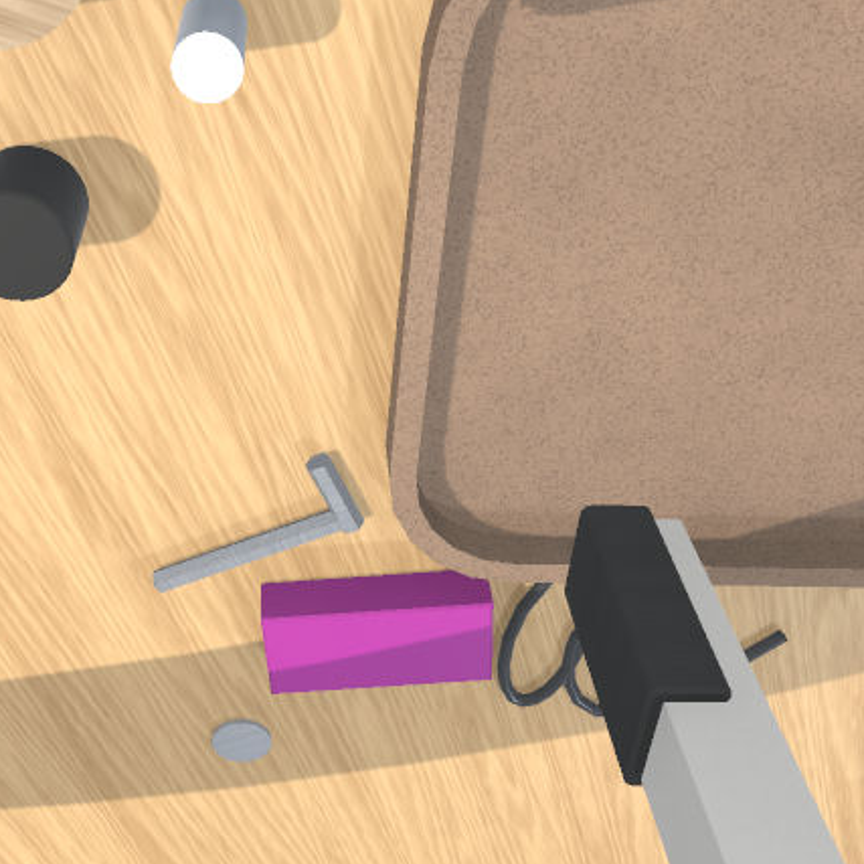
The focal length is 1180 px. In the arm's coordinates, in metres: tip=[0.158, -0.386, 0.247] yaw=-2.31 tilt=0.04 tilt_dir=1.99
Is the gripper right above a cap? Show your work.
Cap: pixel (211, 47)
Where the gripper would land: (230, 60)
Offset right in the picture ~ -0.002 m
Offset up in the picture ~ 0.013 m
Picture right, in the arm's axes = (cos(yaw), sin(yaw)) = (cos(-2.31), sin(-2.31)) = (-0.674, -0.739)
Picture up, in the arm's axes = (-sin(yaw), cos(yaw)) = (0.739, -0.674)
Move = offset right * picture right + offset up * picture up = -0.002 * (-0.674, -0.739) + 0.013 * (0.739, -0.674) = (0.011, -0.007) m
Goal = tip + move = (0.158, -0.386) + (0.011, -0.007) = (0.169, -0.393) m
Length of the move = sqrt(0.011**2 + (-0.007)**2) = 0.013 m
Lined up (within 0.02 m)? 0.013 < 0.02, so yes
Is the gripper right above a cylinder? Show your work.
Cylinder: pixel (21, 223)
Where the gripper would land: (230, 60)
Offset right in the picture ~ -0.047 m
Offset up in the picture ~ -0.029 m
Picture right, in the arm's axes = (cos(yaw), sin(yaw)) = (cos(-2.31), sin(-2.31)) = (-0.674, -0.739)
Picture up, in the arm's axes = (-sin(yaw), cos(yaw)) = (0.739, -0.674)
Move = offset right * picture right + offset up * picture up = -0.047 * (-0.674, -0.739) + (-0.029) * (0.739, -0.674) = (0.010, 0.054) m
Goal = tip + move = (0.158, -0.386) + (0.010, 0.054) = (0.168, -0.332) m
Length of the move = sqrt(0.010**2 + 0.054**2) = 0.055 m
Lined up (within 0.02 m)? 0.055 >= 0.02, so no
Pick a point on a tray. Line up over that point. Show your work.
Tray: pixel (769, 257)
Where the gripper would land: (230, 60)
Offset right in the picture ~ 0.137 m
Offset up in the picture ~ -0.047 m
Picture right, in the arm's axes = (cos(yaw), sin(yaw)) = (cos(-2.31), sin(-2.31)) = (-0.674, -0.739)
Picture up, in the arm's axes = (-sin(yaw), cos(yaw)) = (0.739, -0.674)
Move = offset right * picture right + offset up * picture up = 0.137 * (-0.674, -0.739) + (-0.047) * (0.739, -0.674) = (-0.127, -0.070) m
Goal = tip + move = (0.158, -0.386) + (-0.127, -0.070) = (0.031, -0.456) m
Length of the move = sqrt((-0.127)**2 + (-0.070)**2) = 0.145 m
Lined up already (within 0.02 m)? 0.145 >= 0.02, so no
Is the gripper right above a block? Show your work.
Block: pixel (377, 632)
Where the gripper would land: (230, 60)
Offset right in the picture ~ 0.045 m
Offset up in the picture ~ -0.169 m
Picture right, in the arm's axes = (cos(yaw), sin(yaw)) = (cos(-2.31), sin(-2.31)) = (-0.674, -0.739)
Picture up, in the arm's axes = (-sin(yaw), cos(yaw)) = (0.739, -0.674)
Move = offset right * picture right + offset up * picture up = 0.045 * (-0.674, -0.739) + (-0.169) * (0.739, -0.674) = (-0.155, 0.081) m
Goal = tip + move = (0.158, -0.386) + (-0.155, 0.081) = (0.003, -0.305) m
Length of the move = sqrt((-0.155)**2 + 0.081**2) = 0.175 m
Lined up (within 0.02 m)? 0.175 >= 0.02, so no
